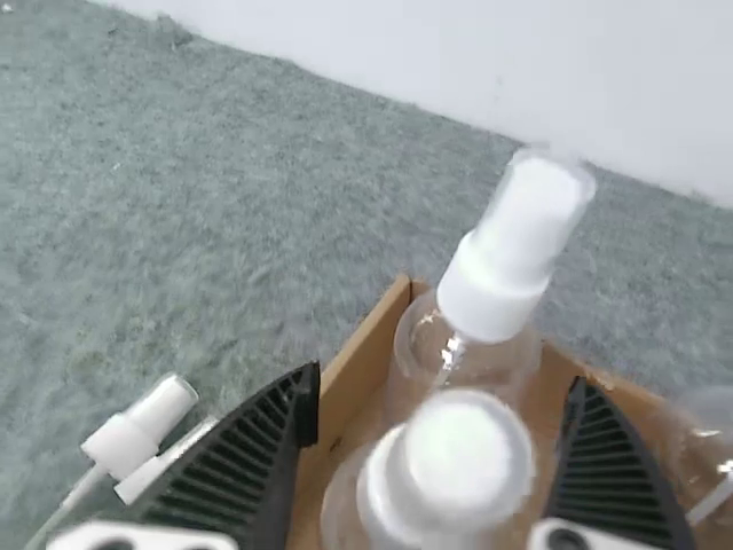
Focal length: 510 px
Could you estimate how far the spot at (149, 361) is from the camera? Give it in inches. 9.8
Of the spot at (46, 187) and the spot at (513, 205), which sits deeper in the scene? spot at (46, 187)
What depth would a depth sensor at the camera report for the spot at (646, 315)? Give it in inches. 11.5
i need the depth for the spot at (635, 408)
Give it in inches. 7.8
